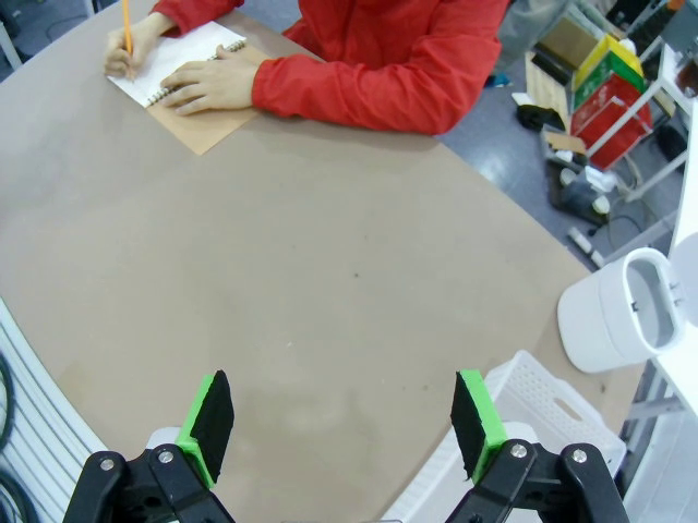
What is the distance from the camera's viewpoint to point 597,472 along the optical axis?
0.248ft

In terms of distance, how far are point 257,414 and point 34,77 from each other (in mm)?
705

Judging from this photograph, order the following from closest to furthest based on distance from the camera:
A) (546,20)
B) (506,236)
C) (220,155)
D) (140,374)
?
(140,374) < (220,155) < (506,236) < (546,20)

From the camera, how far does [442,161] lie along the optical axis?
1.812ft

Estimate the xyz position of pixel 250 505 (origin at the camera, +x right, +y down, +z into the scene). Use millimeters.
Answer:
(-104, 246, 356)

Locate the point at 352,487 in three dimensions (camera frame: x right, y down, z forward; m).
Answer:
(0.003, 0.232, 0.381)

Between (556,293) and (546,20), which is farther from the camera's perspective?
(546,20)

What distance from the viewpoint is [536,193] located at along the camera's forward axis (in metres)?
1.740

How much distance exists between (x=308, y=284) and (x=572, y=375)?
0.372 meters

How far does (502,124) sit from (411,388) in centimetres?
183.4

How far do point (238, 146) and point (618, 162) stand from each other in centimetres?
234.9

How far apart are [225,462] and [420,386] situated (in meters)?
0.231

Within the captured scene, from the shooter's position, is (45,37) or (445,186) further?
(45,37)

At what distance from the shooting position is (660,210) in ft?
6.247

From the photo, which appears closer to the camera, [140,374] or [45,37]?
[140,374]

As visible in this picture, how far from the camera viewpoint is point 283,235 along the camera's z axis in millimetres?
469

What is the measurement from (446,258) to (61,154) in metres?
0.569

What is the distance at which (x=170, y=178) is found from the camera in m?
0.470

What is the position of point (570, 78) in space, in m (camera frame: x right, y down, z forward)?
(1.428, -1.237, 2.072)

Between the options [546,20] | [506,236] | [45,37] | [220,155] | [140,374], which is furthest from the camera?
[45,37]

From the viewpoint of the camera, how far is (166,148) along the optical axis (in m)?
0.485

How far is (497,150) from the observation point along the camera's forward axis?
1.786m

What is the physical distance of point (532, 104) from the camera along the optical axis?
1944mm
